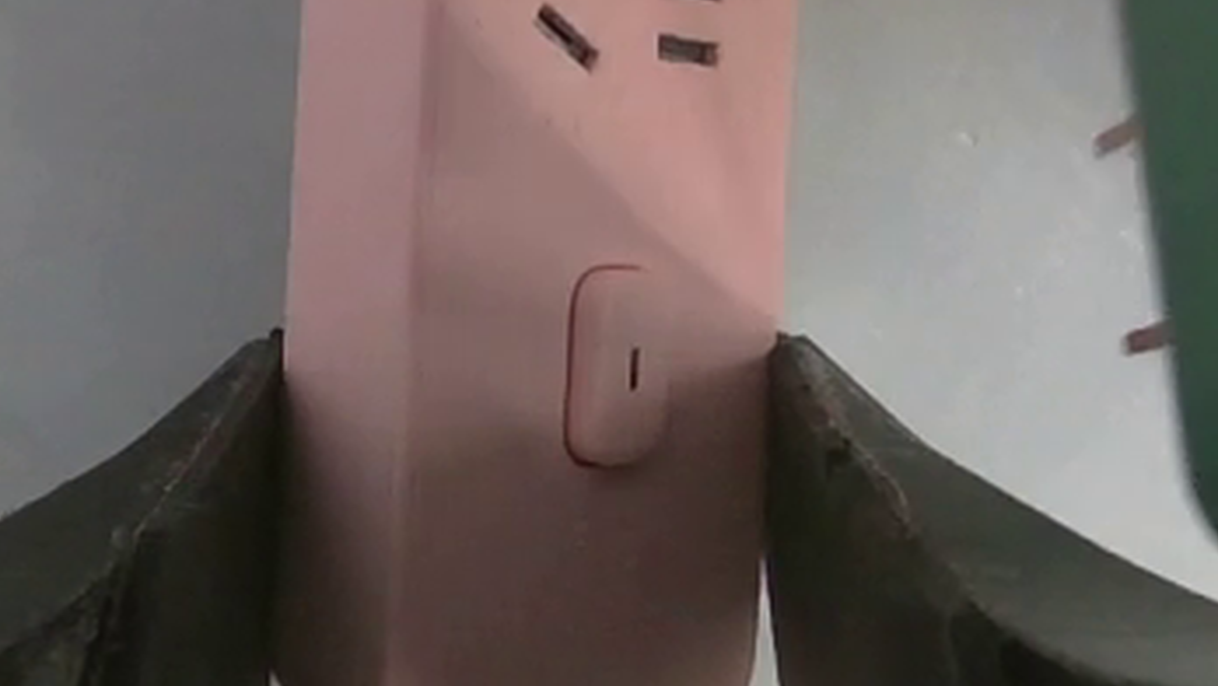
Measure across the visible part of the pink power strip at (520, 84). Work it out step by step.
Real size ≈ 4.7 cm
Edges: (303, 72), (789, 99)
Size in pixels = √((789 − 303)² + (99 − 72)²) = 487 px
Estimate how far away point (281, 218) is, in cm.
15.4
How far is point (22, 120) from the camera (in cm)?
15.1
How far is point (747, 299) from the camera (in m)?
0.132
